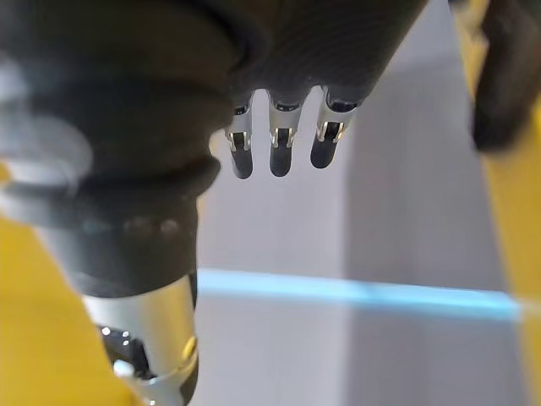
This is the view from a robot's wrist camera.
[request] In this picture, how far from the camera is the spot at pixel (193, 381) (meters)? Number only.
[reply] 0.100
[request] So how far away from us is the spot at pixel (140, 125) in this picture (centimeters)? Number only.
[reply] 5.0
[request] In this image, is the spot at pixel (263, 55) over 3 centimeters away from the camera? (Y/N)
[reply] Y
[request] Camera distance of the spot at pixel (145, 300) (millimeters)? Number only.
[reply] 62
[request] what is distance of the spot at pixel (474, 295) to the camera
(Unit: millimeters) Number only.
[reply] 603
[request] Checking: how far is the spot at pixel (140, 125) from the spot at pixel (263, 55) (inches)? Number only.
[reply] 1.2
